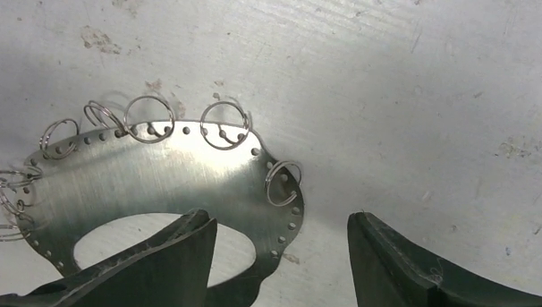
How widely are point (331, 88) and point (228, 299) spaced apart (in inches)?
5.18

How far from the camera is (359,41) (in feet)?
0.566

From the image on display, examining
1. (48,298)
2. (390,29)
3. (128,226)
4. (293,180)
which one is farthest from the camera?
(128,226)

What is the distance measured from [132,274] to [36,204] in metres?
0.184

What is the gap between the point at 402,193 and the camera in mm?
185

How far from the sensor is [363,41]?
172 millimetres

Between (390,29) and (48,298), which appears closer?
(48,298)

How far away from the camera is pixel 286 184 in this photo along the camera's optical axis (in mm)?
196

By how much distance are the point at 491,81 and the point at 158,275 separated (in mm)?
156

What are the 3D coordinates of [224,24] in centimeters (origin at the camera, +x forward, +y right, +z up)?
(18.3, -2.1, 6.0)

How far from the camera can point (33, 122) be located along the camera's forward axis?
218mm

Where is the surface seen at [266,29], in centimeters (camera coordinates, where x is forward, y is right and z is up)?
(18.0, -0.2, 5.6)

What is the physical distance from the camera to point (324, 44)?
176mm

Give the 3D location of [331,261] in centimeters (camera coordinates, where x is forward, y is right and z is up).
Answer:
(20.2, 3.2, -5.7)

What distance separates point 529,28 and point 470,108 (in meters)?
0.039

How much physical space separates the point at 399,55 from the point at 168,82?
0.362 ft

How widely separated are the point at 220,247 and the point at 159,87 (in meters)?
0.090

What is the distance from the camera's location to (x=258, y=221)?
204mm

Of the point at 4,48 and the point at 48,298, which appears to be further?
the point at 4,48

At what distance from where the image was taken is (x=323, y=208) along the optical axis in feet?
0.640

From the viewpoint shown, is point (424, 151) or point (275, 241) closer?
point (424, 151)

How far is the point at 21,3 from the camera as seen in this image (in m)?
0.202

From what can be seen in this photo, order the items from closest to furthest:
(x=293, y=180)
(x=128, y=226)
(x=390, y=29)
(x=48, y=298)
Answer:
1. (x=48, y=298)
2. (x=390, y=29)
3. (x=293, y=180)
4. (x=128, y=226)
